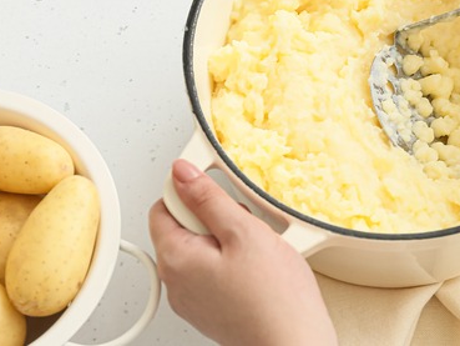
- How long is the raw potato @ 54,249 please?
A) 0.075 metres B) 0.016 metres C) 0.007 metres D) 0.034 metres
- A
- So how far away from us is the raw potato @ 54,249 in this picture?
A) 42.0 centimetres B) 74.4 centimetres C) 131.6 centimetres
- B
